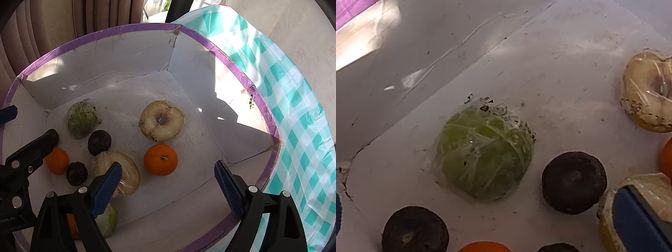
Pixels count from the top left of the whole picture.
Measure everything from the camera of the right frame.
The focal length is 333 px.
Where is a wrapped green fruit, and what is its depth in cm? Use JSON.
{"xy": [485, 153], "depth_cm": 19.1}
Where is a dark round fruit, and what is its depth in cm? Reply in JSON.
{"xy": [415, 239], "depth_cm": 17.5}
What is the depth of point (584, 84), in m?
0.257
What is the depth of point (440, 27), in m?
0.212
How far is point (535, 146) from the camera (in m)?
0.231
